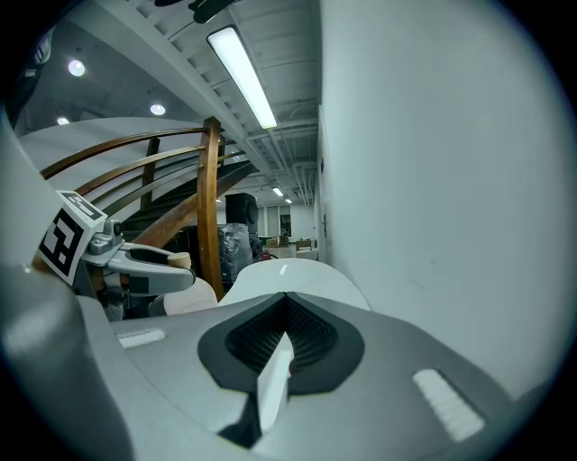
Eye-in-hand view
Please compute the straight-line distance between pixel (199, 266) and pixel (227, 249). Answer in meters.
approximately 0.47 m
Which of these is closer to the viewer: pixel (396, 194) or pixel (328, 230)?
pixel (396, 194)
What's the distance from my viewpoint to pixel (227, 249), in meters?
approximately 1.63 m
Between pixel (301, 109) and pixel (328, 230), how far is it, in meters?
approximately 1.57 m
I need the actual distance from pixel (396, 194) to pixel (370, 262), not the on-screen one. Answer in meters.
approximately 0.24 m
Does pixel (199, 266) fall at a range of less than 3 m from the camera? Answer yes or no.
yes
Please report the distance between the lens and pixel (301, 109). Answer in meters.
approximately 1.41 m
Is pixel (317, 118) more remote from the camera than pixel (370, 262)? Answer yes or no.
yes
